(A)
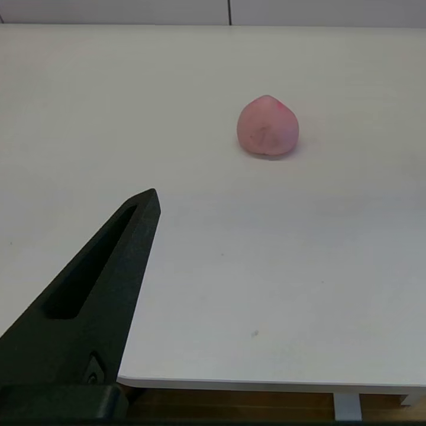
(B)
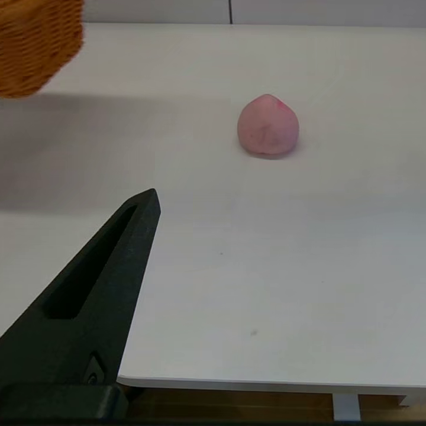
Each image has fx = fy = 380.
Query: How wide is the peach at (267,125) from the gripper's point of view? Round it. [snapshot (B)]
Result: 6 cm
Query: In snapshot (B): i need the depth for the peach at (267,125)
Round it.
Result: 37 cm
